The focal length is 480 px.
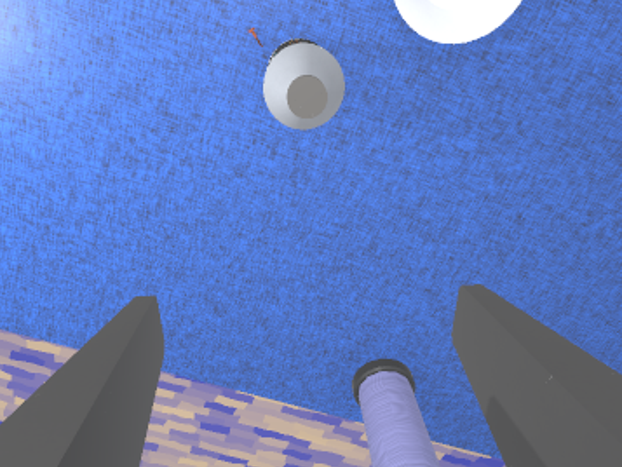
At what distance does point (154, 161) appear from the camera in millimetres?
556

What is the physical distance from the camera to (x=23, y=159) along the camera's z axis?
54.5 centimetres

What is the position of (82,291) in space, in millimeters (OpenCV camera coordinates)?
(-305, 78, 619)

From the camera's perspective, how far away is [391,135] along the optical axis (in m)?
0.562

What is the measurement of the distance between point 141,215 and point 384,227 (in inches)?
11.86

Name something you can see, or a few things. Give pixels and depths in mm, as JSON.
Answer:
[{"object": "bottle", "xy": [305, 87], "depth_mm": 356}]

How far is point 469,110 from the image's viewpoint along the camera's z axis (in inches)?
21.90

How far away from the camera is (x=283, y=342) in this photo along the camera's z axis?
669 mm

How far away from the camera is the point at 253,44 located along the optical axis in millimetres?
514

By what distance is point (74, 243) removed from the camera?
591 millimetres

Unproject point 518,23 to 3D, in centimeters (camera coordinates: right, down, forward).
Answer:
(21.4, -21.7, 52.4)

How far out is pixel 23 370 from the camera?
1.454 m

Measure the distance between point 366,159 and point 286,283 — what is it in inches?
7.50
